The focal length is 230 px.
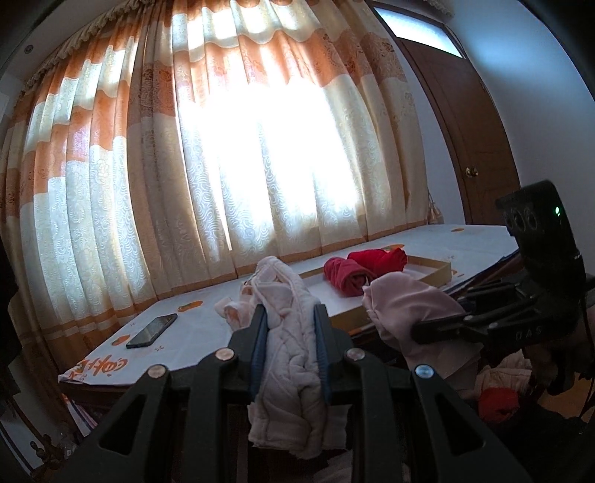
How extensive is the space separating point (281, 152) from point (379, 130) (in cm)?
39.9

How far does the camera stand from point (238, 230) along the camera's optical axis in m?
0.742

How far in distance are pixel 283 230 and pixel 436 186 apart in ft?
2.481

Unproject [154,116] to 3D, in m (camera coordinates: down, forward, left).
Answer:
(-0.509, 0.613, 0.501)

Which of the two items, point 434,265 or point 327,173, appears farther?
point 327,173

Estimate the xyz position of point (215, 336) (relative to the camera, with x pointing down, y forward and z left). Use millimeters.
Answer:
(135, 341, 123)

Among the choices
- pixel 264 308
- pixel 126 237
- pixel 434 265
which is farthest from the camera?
pixel 126 237

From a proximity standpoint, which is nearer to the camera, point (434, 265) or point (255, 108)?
point (434, 265)

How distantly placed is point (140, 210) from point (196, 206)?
0.715ft

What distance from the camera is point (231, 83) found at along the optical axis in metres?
0.649

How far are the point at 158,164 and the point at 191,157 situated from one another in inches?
5.03

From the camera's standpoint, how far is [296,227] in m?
0.776

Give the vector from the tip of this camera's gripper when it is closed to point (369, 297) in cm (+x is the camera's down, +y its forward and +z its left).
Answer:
(0.5, 6.6, -7.2)

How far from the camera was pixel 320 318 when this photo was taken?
4.02 inches

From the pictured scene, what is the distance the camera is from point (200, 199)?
69.7cm

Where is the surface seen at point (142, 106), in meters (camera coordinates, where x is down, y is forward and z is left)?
(-0.557, 0.586, 0.562)

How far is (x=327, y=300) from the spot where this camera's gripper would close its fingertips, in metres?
0.265

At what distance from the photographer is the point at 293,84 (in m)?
0.694

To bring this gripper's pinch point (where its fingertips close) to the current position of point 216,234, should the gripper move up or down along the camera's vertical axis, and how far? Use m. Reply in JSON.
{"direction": "up", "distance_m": 0.098}

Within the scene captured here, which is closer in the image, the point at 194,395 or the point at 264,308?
the point at 194,395

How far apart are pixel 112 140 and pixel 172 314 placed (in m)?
0.735

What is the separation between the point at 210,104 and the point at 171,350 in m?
0.790

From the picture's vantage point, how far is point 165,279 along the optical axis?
0.737m

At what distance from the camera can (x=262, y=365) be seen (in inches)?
3.45

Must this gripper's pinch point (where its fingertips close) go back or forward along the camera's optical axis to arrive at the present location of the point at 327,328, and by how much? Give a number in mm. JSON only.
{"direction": "back", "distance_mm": 37}

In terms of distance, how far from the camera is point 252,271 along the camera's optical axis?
2.578 ft

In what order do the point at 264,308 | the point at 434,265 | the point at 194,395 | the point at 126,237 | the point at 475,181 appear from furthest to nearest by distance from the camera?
the point at 475,181
the point at 126,237
the point at 434,265
the point at 264,308
the point at 194,395
